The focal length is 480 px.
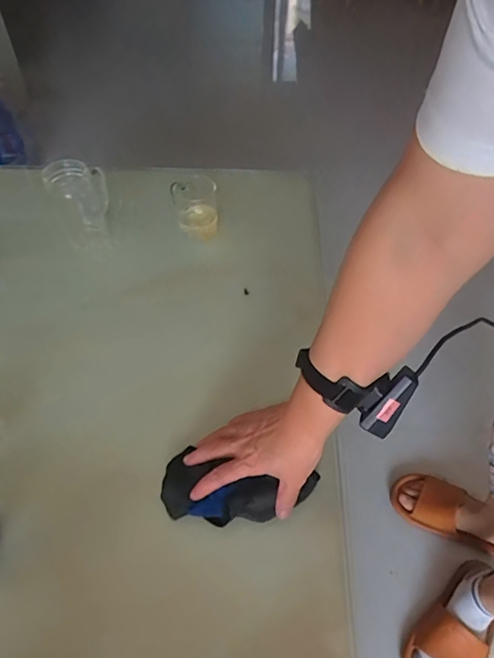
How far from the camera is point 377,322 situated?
387 millimetres

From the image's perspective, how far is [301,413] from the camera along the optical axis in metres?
0.478

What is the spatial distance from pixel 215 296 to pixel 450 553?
28.12 inches

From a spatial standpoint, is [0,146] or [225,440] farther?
[0,146]

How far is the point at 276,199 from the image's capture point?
0.862 m

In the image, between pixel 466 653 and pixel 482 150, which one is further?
pixel 466 653

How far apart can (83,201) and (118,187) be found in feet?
0.277

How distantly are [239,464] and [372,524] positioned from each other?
635mm

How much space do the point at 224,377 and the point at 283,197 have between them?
34.4cm

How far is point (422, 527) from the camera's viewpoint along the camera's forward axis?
100.3 cm

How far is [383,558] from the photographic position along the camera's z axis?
0.985 metres

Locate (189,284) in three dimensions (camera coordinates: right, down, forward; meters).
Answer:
(-0.098, -0.075, 0.808)

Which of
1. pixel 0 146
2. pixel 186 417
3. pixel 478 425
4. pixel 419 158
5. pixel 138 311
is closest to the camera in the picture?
pixel 419 158

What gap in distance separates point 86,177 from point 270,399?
1.628 ft

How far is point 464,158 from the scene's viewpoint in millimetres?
274

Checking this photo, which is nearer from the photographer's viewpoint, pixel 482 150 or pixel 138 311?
pixel 482 150

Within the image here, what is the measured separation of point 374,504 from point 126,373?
2.047 feet

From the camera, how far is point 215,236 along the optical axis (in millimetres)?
829

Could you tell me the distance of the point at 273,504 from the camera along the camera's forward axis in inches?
21.19

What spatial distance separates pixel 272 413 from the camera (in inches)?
20.72

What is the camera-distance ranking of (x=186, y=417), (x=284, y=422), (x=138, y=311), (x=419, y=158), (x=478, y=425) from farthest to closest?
(x=478, y=425) > (x=186, y=417) > (x=138, y=311) > (x=284, y=422) > (x=419, y=158)

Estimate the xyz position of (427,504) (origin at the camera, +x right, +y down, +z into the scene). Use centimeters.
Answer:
(37.5, 36.5, 99.6)

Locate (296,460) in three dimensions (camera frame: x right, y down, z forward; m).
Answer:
(0.051, 0.136, 0.497)
